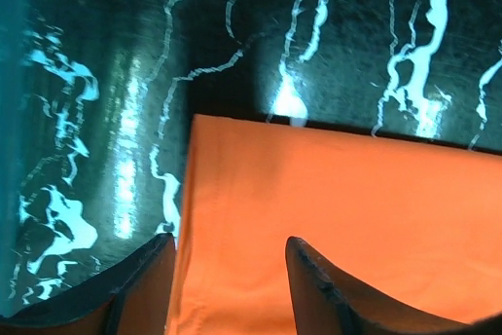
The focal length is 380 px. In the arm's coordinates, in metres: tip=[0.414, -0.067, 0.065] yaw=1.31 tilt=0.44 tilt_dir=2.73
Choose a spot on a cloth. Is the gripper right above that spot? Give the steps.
Cloth: at (440, 226)
Where the gripper would land: (224, 195)
Gap right in the picture ≈ 0.121 m
Gap up in the picture ≈ -0.022 m
Picture right, in the arm's axes = (cos(yaw), sin(yaw)) = (cos(1.31), sin(1.31)) = (0.258, 0.966)
Picture up, in the arm's axes = (-sin(yaw), cos(yaw)) = (-0.966, 0.258)
Move = gap right × picture right + gap up × picture up = 0.121 × (0.258, 0.966) + (-0.022) × (-0.966, 0.258) = (0.052, 0.111) m
Target = tip + move = (0.414, -0.067) + (0.052, 0.111) = (0.466, 0.044) m
Distance to move = √(0.052² + 0.111²) = 0.123 m
Lined up (within 0.02 m)? 0.123 ≥ 0.02, so no
